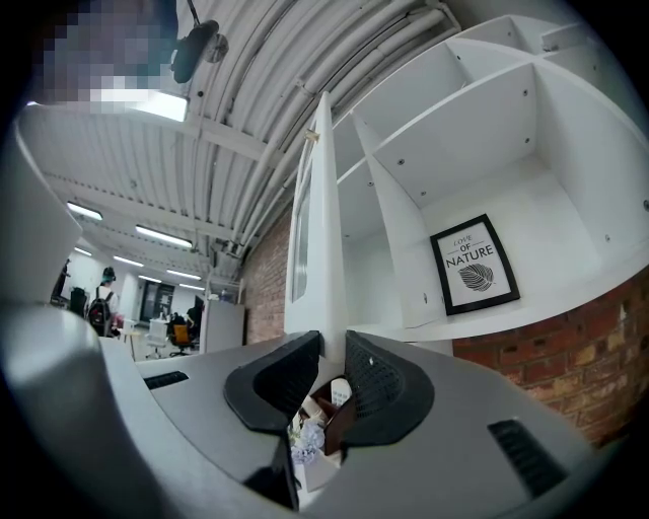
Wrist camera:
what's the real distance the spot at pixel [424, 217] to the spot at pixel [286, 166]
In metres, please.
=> 1.24m.
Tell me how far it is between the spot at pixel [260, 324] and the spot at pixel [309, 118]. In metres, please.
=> 1.97m.
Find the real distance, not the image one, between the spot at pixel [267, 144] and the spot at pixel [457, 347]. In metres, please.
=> 2.00m.
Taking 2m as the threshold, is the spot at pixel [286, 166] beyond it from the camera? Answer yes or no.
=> No.
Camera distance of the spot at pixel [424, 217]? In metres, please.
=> 0.38m.
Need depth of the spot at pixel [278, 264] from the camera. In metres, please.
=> 1.42m.
